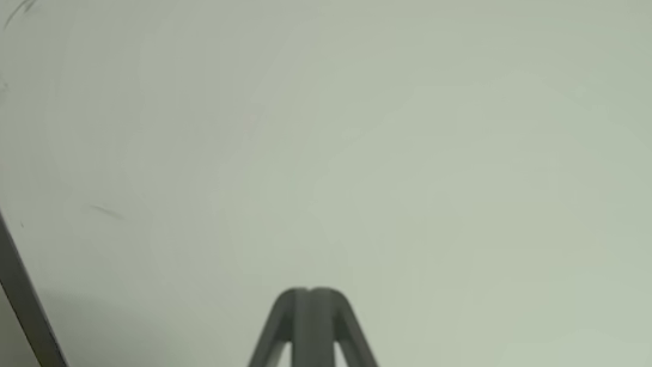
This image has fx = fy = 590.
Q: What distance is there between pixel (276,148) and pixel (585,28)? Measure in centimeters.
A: Approx. 24.9cm
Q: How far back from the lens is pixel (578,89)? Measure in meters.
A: Approx. 0.434m
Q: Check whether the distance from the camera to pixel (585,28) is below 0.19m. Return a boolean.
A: False
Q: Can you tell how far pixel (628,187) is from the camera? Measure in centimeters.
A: Approx. 46.7cm
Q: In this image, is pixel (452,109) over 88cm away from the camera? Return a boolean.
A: False
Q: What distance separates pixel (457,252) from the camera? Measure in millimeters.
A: Approx. 523mm
